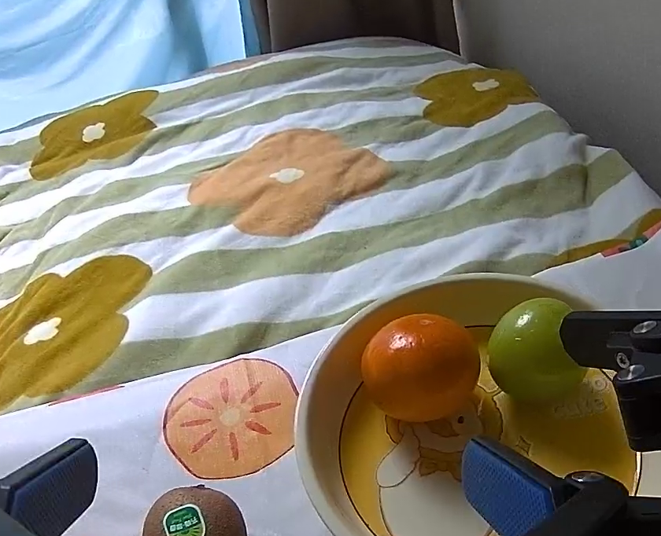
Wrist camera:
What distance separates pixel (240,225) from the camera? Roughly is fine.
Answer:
78 cm.
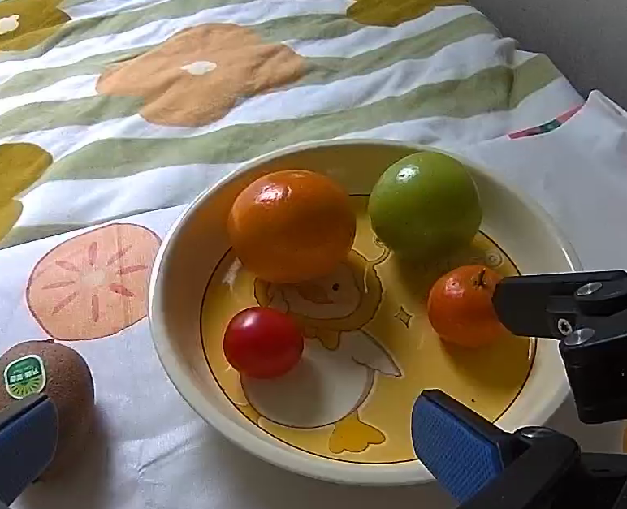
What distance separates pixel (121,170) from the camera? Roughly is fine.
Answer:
66 cm.
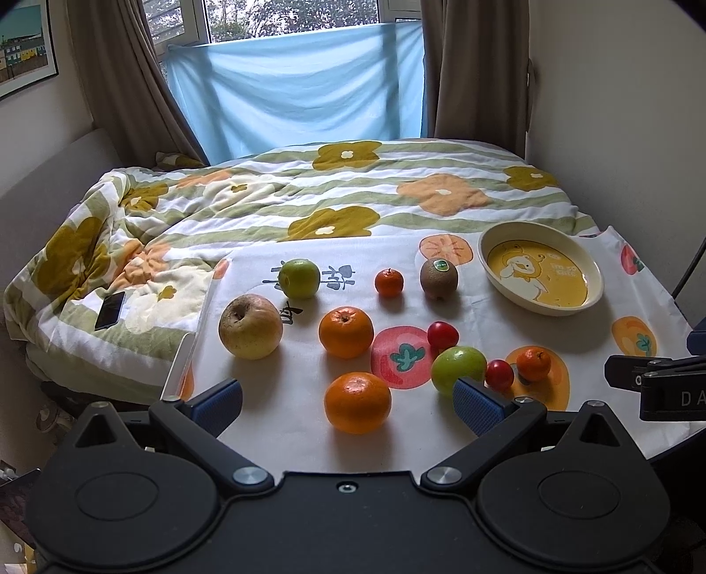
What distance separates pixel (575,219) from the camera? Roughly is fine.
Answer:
80 cm.
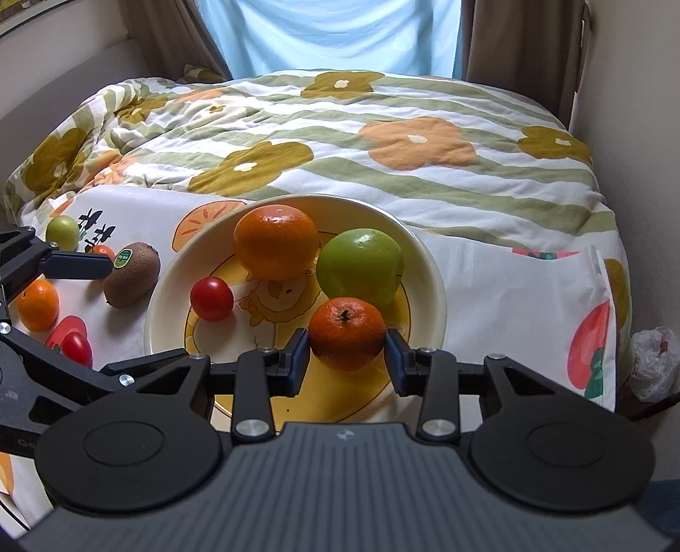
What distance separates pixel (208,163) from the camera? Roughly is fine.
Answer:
76 cm.
